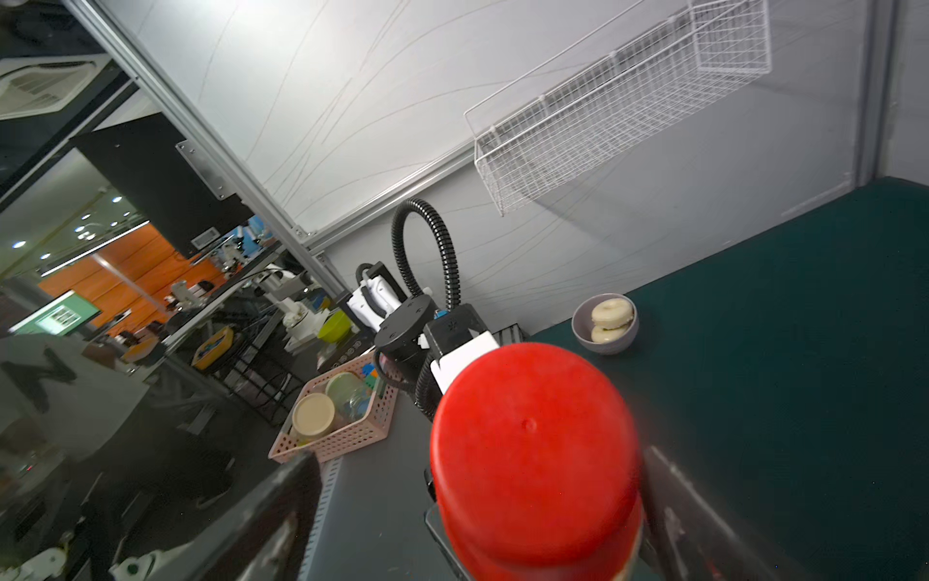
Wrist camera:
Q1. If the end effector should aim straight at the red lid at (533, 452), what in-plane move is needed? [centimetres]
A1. Right: 1.7 cm / up: 0.2 cm

